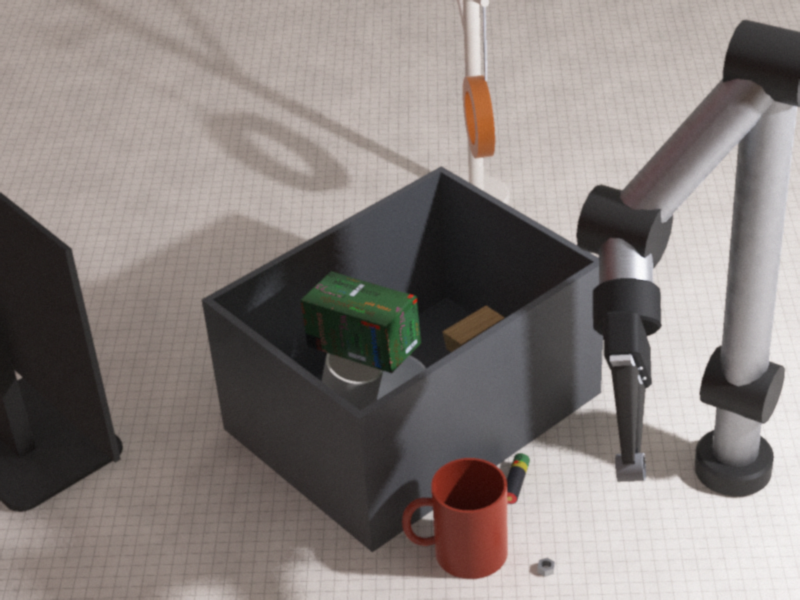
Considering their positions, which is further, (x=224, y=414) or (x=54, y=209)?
(x=54, y=209)

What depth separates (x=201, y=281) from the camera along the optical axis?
7.673 feet

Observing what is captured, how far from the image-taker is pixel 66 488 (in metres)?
2.019

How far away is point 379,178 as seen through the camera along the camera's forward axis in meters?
2.519

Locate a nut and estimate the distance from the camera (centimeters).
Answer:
(546, 570), 186.1 centimeters

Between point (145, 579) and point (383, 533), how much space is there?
11.36 inches

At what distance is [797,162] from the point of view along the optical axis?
8.167ft

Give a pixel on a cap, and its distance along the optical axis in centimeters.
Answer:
(631,469), 157.7 centimeters

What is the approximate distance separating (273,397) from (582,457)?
0.403 m

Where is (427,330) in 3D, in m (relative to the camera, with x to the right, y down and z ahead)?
(0.038, 0.043, 2.220)

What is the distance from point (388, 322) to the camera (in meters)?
1.897

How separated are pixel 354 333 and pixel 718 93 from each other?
0.556 metres

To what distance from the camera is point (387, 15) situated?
2.923m

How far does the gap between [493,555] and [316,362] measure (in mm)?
421

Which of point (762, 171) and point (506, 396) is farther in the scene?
point (506, 396)

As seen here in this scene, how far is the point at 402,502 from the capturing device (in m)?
1.905

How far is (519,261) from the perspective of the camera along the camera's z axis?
2092mm

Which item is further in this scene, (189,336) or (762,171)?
(189,336)

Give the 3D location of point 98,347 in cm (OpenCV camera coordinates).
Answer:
(-42.3, 6.7, 223.5)
